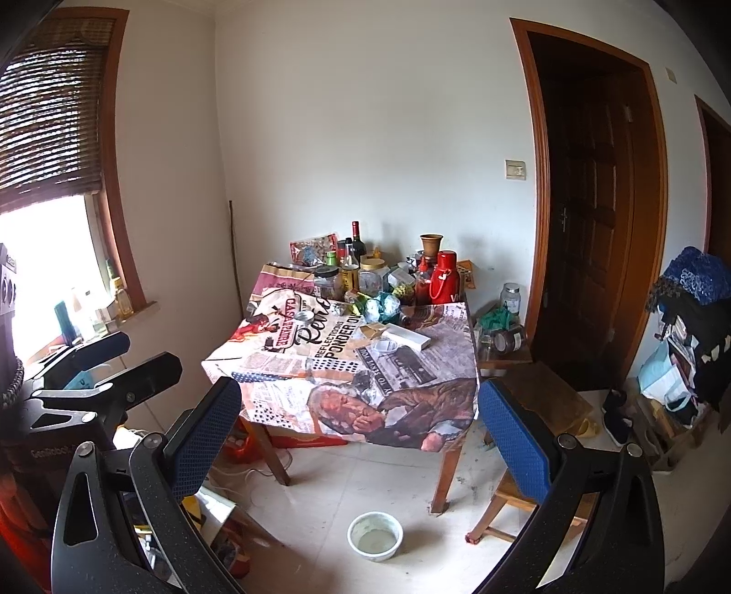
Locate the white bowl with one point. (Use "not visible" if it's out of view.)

(375, 536)

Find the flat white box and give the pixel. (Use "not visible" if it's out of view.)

(407, 338)

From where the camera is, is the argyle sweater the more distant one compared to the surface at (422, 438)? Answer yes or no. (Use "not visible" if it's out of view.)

not visible

